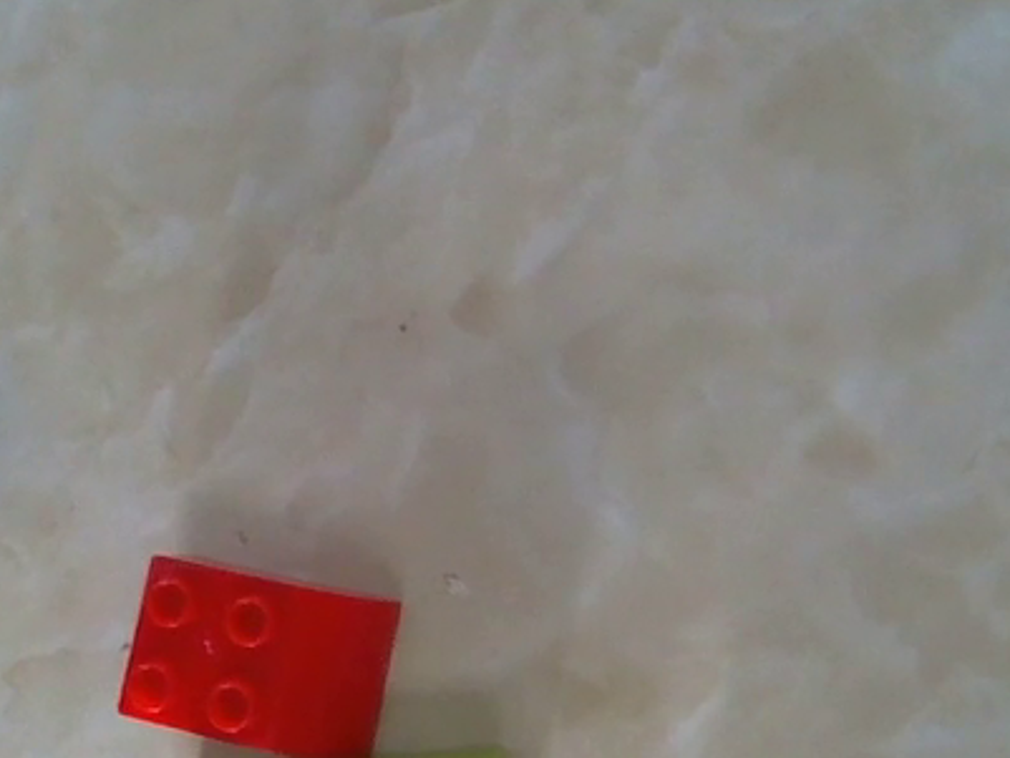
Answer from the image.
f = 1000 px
Prompt: If you were moving the red square brick at 258,661 instead, would you move it left or right, as the camera sees it, to put it dead centre? Format: JSON
Response: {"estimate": "right"}

Prompt: Because of the red square brick at 258,661, which side of the frame is the safe lane, left or right? Format: JSON
Response: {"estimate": "right"}

